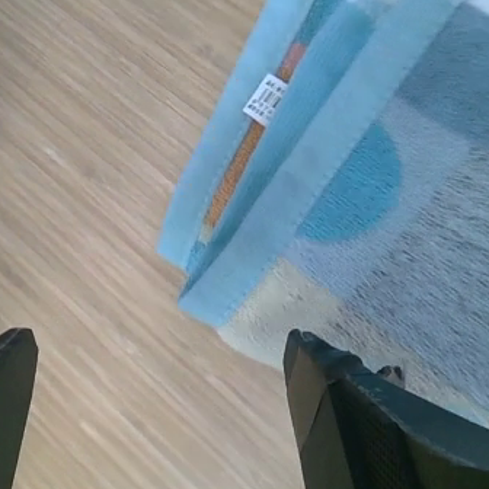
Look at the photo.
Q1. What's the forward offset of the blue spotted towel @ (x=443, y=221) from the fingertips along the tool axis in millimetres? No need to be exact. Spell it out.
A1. thirty-nine millimetres

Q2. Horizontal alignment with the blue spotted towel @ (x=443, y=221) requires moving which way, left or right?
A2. right

